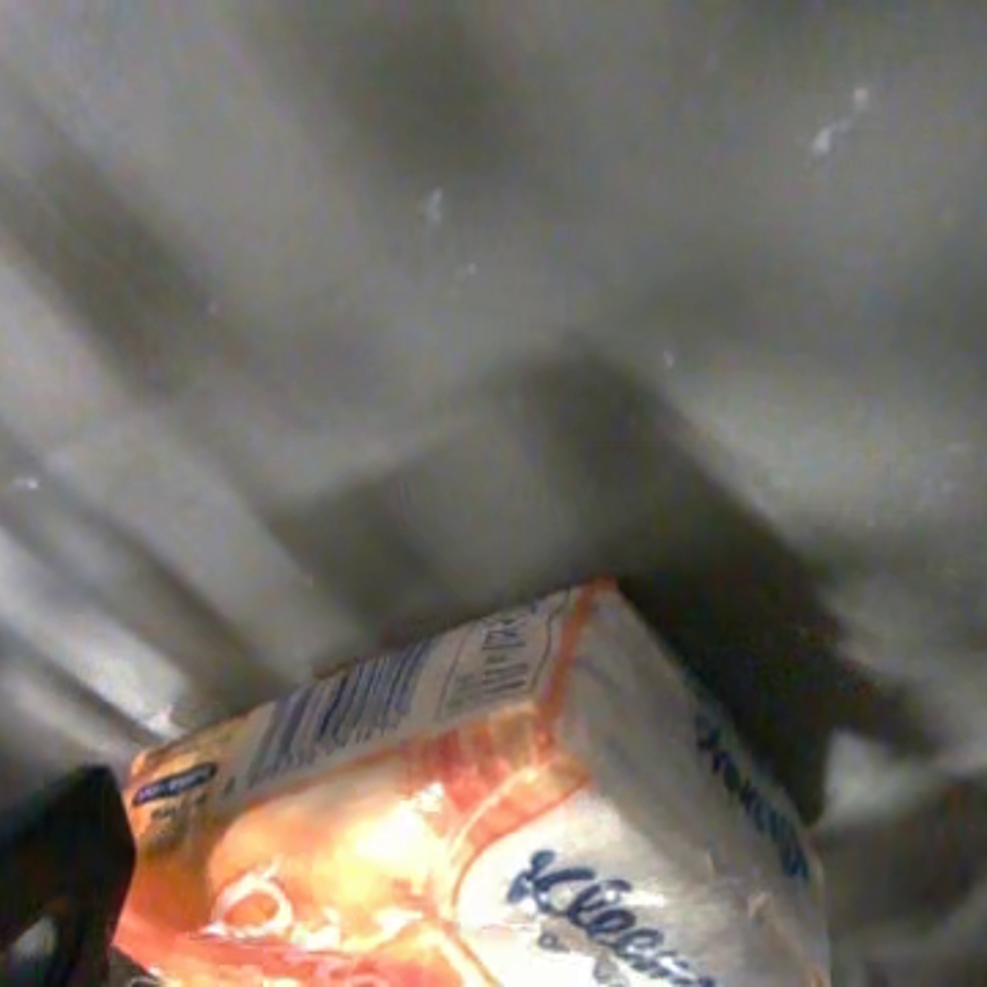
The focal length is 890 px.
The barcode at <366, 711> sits 1 inch from the gripper's fingertips.
